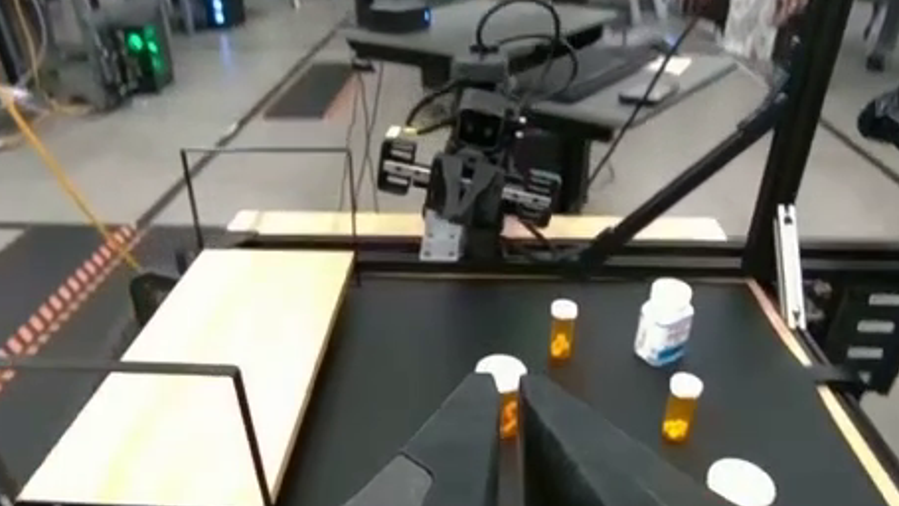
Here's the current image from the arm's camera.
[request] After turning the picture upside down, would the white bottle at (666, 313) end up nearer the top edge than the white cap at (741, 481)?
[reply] No.
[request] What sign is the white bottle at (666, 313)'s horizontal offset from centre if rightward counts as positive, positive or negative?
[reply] Positive.
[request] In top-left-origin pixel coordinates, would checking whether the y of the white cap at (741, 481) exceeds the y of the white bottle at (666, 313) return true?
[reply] Yes.
